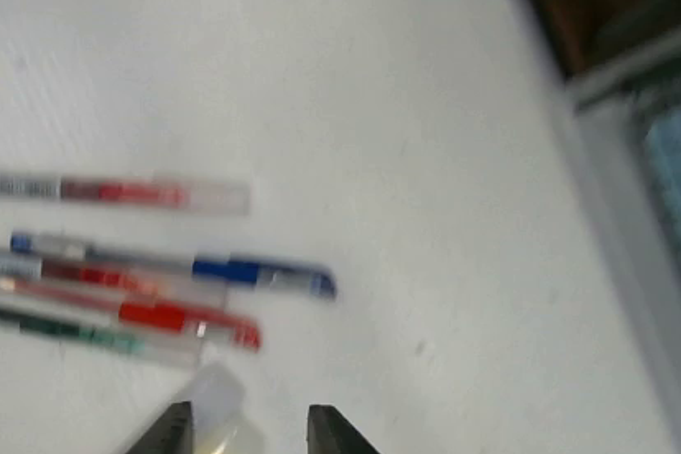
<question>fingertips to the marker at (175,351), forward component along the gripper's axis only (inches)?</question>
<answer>approx. 4.2 in</answer>
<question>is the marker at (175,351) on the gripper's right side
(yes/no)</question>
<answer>no</answer>
